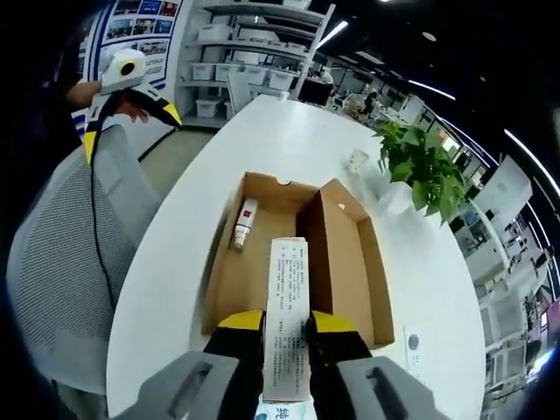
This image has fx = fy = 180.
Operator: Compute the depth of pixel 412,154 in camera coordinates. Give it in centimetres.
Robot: About 40.2 centimetres
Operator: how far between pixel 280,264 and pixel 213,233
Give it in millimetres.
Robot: About 251 millimetres
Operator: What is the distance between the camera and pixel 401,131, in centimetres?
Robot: About 45.1 centimetres
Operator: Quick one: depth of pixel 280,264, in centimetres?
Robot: About 12.7 centimetres
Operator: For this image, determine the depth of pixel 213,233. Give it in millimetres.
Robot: About 335 millimetres
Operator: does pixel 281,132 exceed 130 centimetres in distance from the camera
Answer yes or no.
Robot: No
